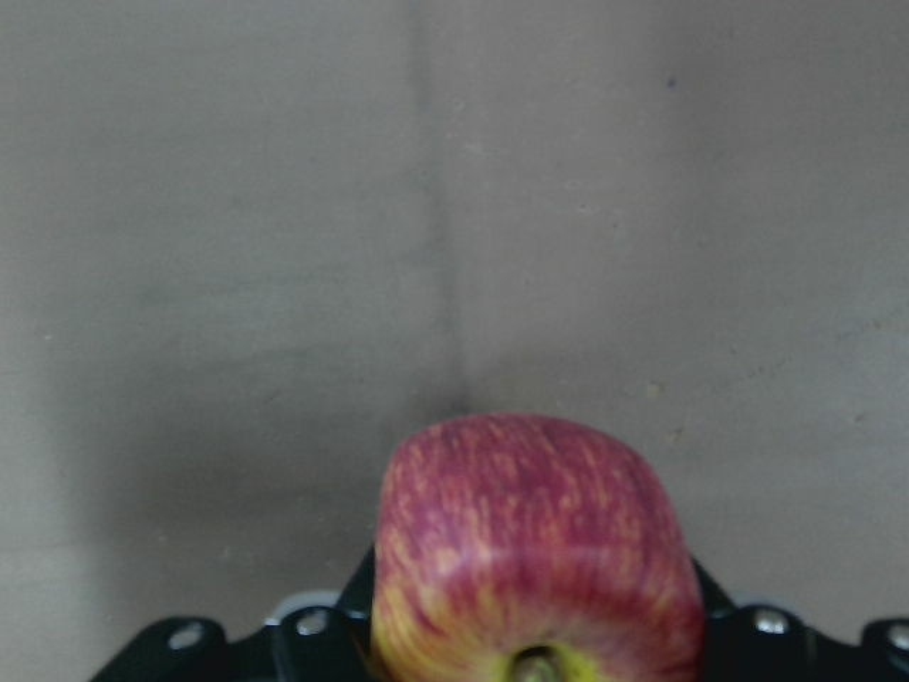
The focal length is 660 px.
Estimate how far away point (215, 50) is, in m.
0.170
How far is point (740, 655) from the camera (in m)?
0.098
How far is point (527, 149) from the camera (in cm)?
17.5
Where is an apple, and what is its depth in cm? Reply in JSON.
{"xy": [534, 561], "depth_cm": 10.4}
